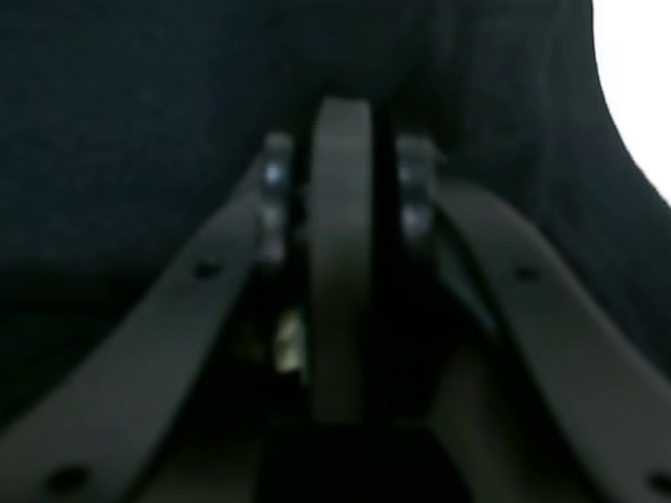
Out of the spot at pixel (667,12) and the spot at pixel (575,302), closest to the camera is the spot at pixel (575,302).
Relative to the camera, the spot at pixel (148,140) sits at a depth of 167 mm.
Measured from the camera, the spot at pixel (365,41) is 162 mm away.
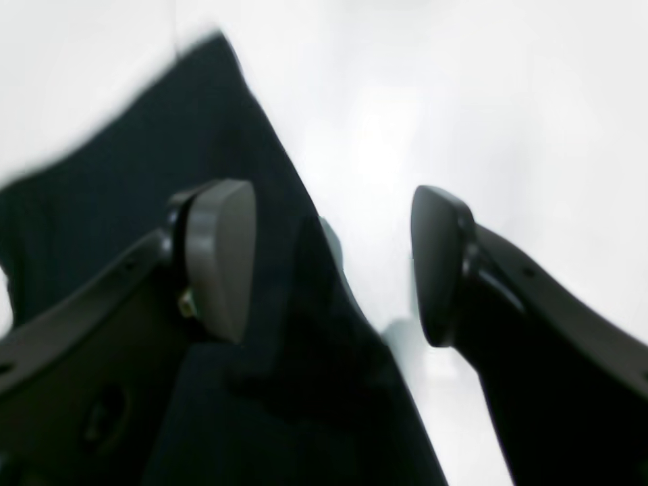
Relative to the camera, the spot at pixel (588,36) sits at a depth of 154 mm.
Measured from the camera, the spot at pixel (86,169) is 211 mm away.
